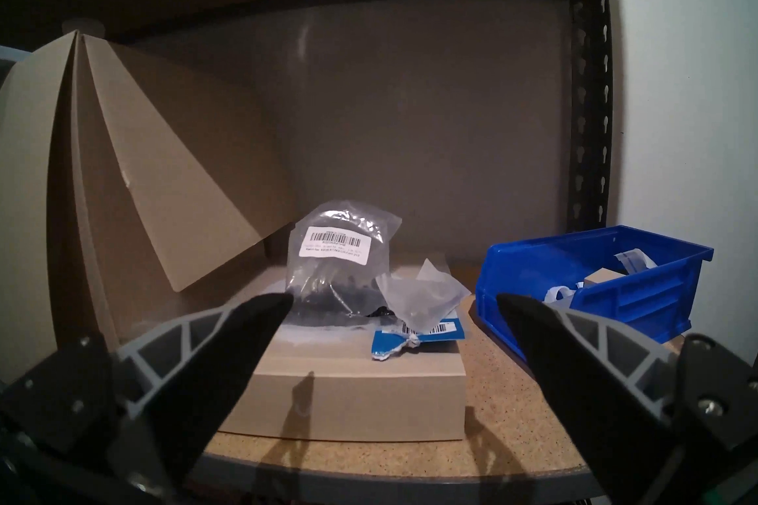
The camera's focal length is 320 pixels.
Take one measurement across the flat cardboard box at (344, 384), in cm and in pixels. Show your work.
Physical size ≈ 6.1 cm
Edges: (342, 440), (346, 333)
Size in the image = √((346 - 342)² + (440 - 333)²) = 107 px
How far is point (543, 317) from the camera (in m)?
0.086
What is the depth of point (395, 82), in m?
0.409
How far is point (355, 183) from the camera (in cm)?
44.1
